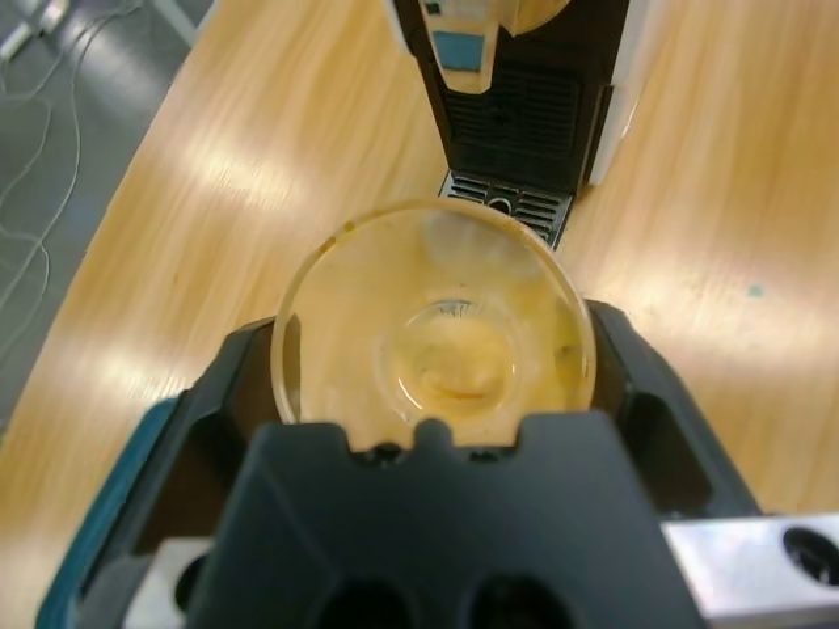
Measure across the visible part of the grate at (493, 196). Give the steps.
Physical size ≈ 8.3 cm
Opposite edges: (446, 180), (564, 222)
Apparent size = sqrt((564 - 446)^2 + (222 - 180)^2) = 125 px
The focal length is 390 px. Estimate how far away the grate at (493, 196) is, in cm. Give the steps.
Depth = focal length * physical size / apparent size = 390 * 8.3 / 125 = 25.9 cm
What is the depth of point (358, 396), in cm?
11.4
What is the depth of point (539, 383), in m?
0.105
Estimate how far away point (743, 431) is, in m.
0.216
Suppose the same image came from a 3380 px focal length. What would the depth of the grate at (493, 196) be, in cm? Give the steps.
Depth = focal length * physical size / apparent size = 3380 * 8.3 / 125 = 224.4 cm
